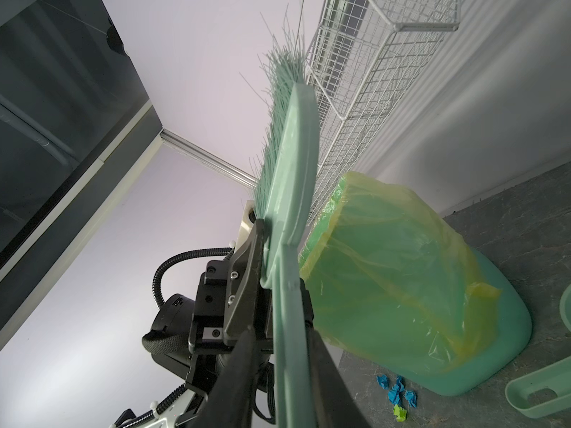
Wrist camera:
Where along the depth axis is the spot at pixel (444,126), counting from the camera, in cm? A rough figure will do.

43cm

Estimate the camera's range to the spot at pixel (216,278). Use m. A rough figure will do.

0.21m

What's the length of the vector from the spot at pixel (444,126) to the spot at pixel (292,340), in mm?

483mm

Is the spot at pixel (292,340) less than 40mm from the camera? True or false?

false

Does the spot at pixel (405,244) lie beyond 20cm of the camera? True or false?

true

